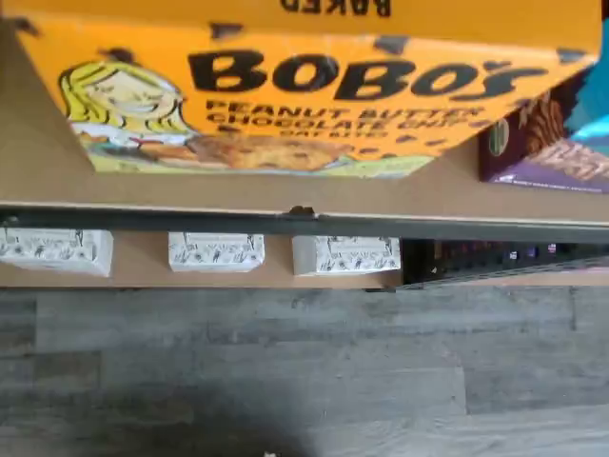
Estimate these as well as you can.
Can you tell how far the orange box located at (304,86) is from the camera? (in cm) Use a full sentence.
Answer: The orange box located at (304,86) lies at roughly 17.2cm from the camera.
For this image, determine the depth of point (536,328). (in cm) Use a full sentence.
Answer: The depth of point (536,328) is 111.0cm.
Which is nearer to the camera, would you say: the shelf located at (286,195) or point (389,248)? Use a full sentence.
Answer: Of the shelf located at (286,195) and point (389,248), the lower depth value goes to the shelf located at (286,195).
